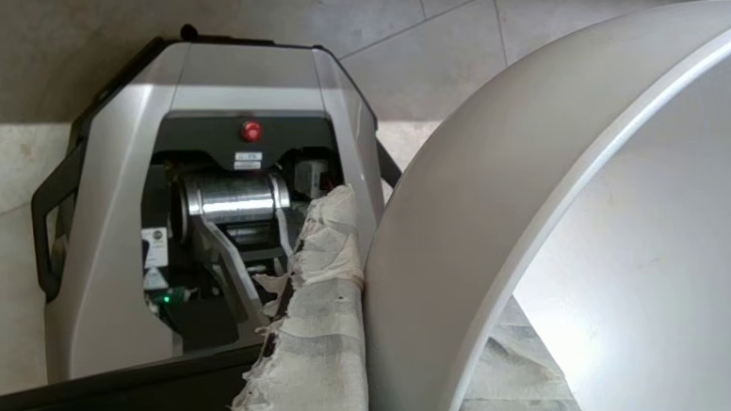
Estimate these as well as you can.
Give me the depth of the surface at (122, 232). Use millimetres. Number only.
830
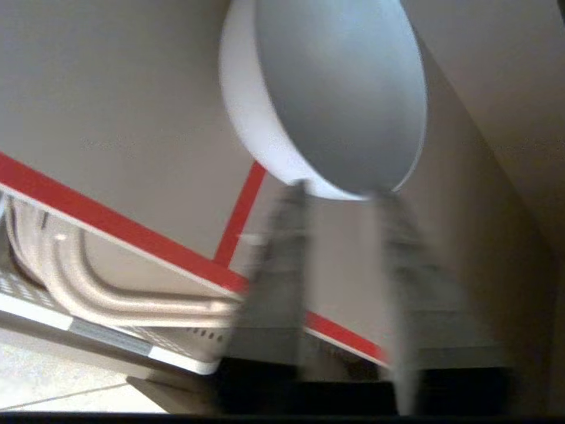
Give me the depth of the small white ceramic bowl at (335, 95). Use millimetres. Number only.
195
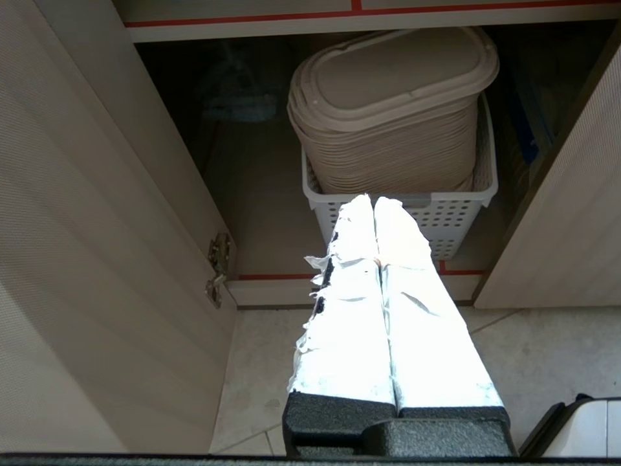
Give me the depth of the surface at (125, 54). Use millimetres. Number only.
412
